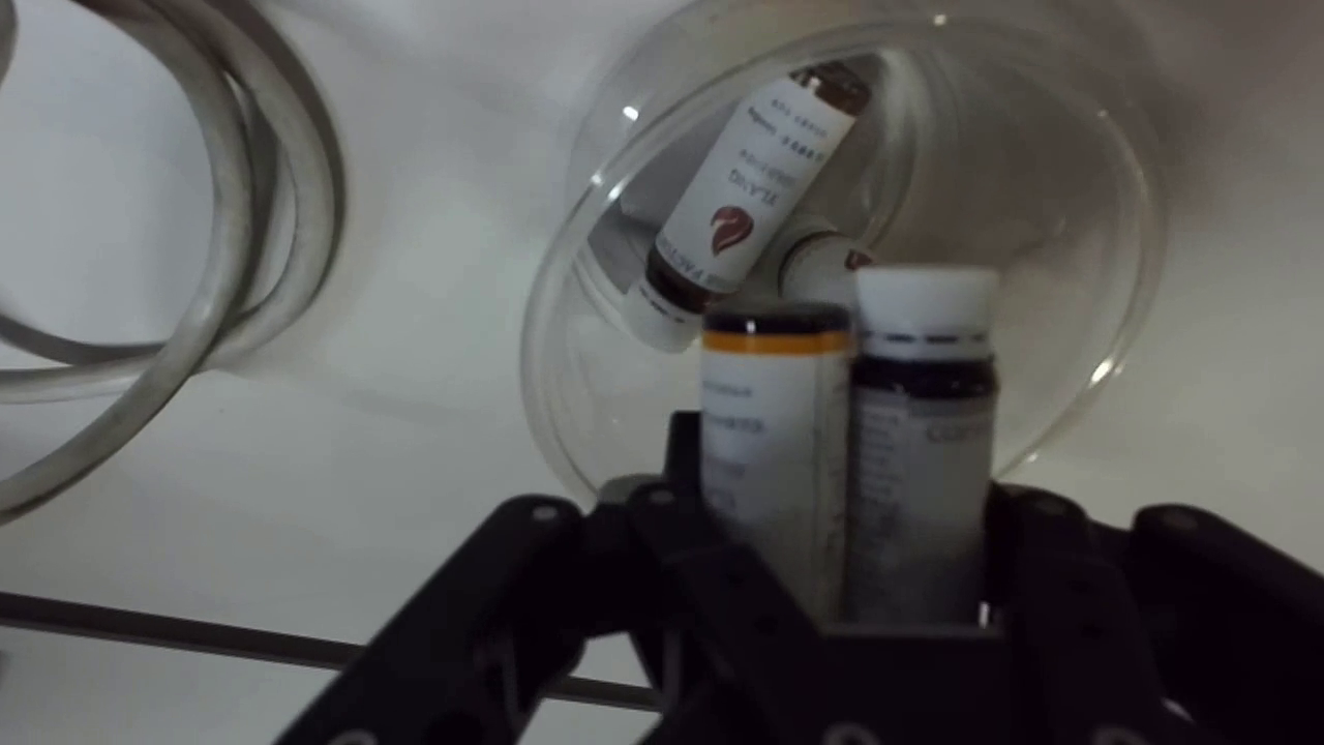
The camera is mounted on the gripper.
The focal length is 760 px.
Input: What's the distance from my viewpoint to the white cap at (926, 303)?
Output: 124 mm
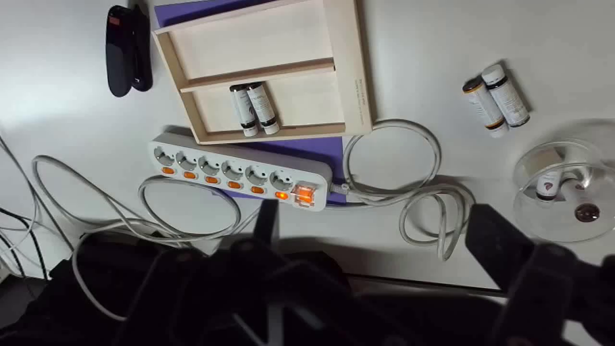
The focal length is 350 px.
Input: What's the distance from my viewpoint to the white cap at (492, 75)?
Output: 411 mm
